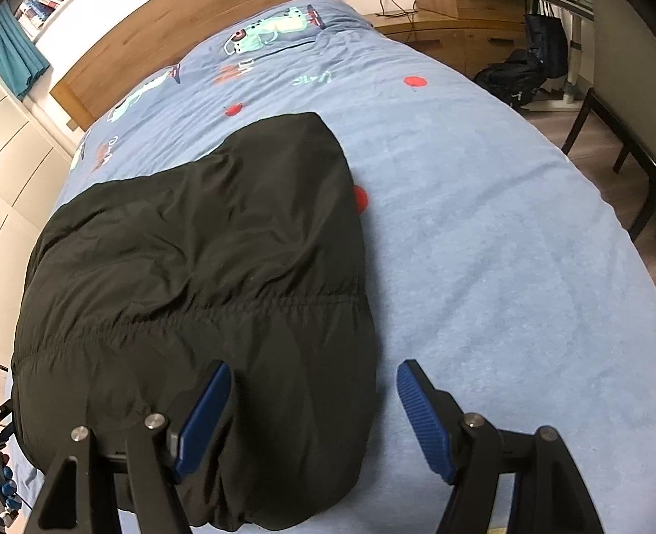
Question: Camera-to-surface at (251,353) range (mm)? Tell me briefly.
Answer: About 136 mm from the camera.

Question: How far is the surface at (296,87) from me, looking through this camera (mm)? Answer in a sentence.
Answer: I'd say 479 mm.

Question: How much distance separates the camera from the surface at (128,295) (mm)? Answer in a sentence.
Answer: The camera is 149 mm from the surface at (128,295).

